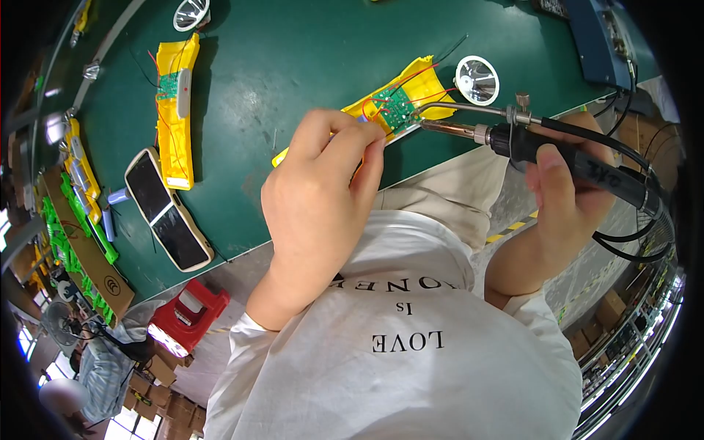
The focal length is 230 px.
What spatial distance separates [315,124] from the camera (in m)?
0.120

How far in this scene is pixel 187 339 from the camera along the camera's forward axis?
0.925 meters

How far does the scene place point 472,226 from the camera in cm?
36.5

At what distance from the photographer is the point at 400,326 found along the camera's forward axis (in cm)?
18.5

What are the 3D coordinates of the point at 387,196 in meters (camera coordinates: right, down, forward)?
(0.072, -0.036, 0.381)

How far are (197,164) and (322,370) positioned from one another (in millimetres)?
233

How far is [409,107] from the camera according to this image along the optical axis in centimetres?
15.5

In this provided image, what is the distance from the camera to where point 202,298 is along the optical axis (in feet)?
3.988

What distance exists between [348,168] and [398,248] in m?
0.214

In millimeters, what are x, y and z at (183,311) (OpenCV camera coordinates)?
(-1148, 664, 1220)

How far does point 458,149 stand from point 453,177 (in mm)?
203

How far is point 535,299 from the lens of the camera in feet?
0.643

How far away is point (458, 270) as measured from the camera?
1.054ft

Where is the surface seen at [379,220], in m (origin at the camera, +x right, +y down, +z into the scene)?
(0.052, 0.005, 0.341)

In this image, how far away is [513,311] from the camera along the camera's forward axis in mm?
211
